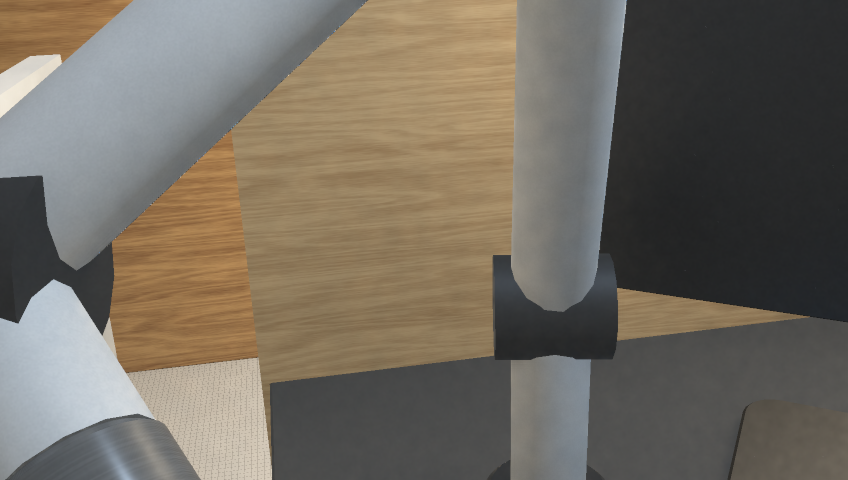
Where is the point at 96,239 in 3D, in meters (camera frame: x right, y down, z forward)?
(-0.091, 0.000, 0.236)

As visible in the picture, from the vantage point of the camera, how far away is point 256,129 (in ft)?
2.274

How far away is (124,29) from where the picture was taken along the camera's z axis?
0.232 meters

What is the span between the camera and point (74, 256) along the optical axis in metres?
0.234

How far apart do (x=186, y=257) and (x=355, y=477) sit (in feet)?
5.065

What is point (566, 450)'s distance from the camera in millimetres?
477

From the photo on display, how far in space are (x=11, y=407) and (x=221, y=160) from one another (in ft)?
5.975

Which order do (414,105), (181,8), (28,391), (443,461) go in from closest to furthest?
(28,391), (181,8), (443,461), (414,105)

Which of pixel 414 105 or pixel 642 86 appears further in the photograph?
pixel 414 105

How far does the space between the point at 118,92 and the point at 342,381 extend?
0.504m

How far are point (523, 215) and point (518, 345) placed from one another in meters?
0.077

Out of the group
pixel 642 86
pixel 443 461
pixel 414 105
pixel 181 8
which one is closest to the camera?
pixel 181 8

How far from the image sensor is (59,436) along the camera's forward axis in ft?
0.634

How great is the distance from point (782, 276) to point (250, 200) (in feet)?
1.373

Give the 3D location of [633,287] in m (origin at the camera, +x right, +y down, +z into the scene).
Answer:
(0.139, 0.032, 0.561)

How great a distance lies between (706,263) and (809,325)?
11.66 inches

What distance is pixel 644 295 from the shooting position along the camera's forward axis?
816mm

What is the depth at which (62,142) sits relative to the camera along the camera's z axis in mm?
222

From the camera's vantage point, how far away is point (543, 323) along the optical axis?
0.440 m

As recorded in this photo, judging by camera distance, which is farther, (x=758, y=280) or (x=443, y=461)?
(x=443, y=461)

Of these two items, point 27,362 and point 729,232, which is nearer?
point 27,362

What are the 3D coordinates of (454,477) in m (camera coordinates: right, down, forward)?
(0.021, 0.163, 0.579)

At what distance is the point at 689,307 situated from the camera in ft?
2.725
